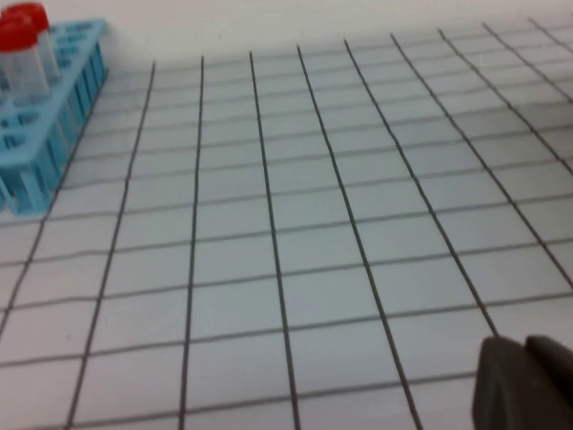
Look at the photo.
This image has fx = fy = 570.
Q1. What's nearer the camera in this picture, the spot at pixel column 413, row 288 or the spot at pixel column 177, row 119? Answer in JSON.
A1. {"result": "spot at pixel column 413, row 288"}

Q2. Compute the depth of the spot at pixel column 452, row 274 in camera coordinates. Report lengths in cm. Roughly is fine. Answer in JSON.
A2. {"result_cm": 32}

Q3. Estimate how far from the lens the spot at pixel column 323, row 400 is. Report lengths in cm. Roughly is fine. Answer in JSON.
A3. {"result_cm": 26}

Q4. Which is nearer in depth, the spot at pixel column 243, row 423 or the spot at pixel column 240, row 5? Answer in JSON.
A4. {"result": "spot at pixel column 243, row 423"}

